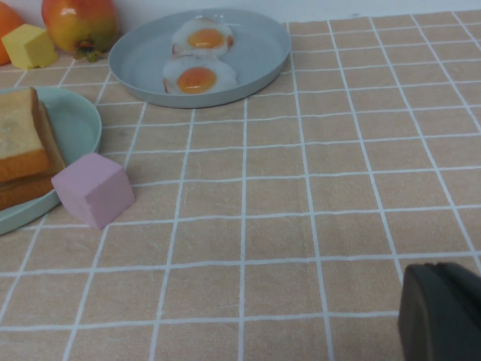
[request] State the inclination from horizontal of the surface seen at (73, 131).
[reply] About 8°.
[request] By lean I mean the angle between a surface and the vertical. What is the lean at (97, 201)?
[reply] About 1°.
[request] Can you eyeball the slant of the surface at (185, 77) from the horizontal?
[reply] About 15°.
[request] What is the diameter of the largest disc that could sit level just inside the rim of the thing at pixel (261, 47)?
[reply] About 17.9 centimeters.
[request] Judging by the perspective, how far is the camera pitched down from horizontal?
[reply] About 42°.
